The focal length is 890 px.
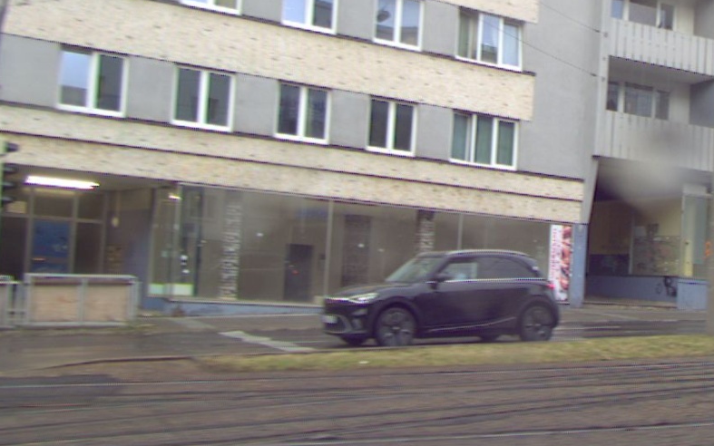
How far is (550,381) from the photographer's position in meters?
9.13

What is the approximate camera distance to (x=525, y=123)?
2524 cm

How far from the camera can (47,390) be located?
8.91 metres

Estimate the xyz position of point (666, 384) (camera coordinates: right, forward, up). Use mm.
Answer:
(3192, 8847, -1610)

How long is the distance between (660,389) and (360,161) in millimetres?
15412

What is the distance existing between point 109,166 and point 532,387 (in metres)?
15.6

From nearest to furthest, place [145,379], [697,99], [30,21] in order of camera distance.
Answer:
[145,379]
[30,21]
[697,99]

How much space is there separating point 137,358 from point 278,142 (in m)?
12.1

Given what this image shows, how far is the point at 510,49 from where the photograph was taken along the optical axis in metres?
25.5

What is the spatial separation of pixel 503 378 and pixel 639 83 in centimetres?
1904

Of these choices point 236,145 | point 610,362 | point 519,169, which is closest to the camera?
point 610,362

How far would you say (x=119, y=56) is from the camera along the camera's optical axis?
21.4 metres

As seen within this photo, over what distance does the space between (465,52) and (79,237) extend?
1520 cm

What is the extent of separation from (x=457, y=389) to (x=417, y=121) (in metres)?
16.0

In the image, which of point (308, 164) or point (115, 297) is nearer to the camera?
point (115, 297)

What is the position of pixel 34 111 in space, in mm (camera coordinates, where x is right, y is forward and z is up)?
(-6818, 20694, 2288)

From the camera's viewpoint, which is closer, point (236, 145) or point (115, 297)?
point (115, 297)

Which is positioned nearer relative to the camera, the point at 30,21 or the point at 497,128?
the point at 30,21

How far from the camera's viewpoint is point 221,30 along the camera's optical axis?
22.2 meters

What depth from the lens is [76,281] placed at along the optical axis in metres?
18.3

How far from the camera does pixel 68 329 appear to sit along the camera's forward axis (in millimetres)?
18208

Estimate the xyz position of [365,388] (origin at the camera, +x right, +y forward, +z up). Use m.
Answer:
(0.10, 8.88, -1.57)

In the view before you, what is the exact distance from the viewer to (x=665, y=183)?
27741 millimetres
